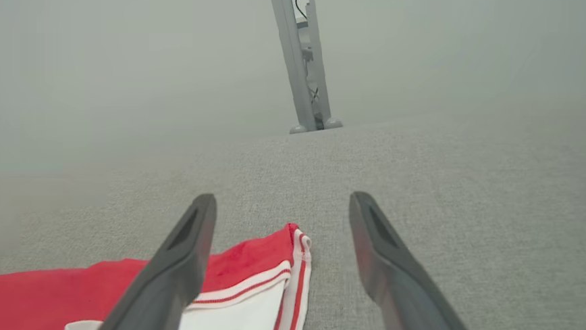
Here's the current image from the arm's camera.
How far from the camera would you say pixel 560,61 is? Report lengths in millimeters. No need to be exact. 609 mm
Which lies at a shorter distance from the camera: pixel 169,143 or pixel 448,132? pixel 448,132
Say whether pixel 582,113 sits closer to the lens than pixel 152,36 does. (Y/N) Y
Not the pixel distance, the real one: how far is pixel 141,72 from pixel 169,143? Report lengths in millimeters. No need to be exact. 175 mm
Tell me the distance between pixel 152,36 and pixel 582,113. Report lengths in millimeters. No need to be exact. 685 mm
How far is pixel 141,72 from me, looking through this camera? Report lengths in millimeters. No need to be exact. 690 mm
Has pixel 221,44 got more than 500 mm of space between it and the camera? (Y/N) Y
